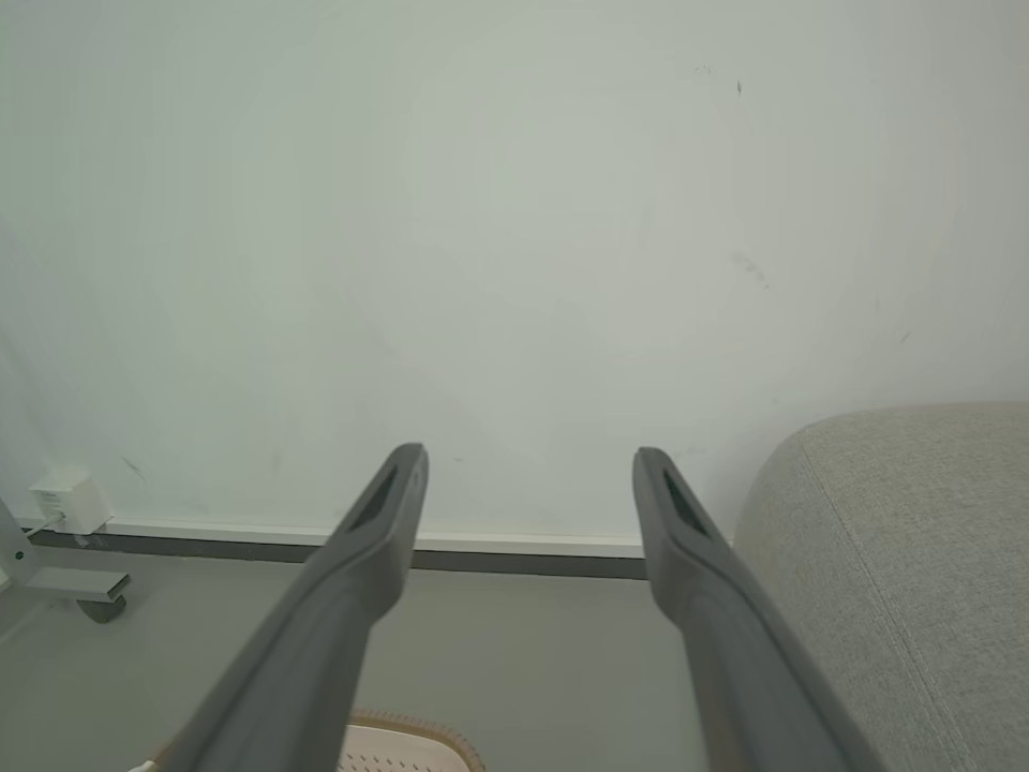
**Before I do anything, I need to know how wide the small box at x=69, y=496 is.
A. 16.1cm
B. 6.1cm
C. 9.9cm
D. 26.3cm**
C

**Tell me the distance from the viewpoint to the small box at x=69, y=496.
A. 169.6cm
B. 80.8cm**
B

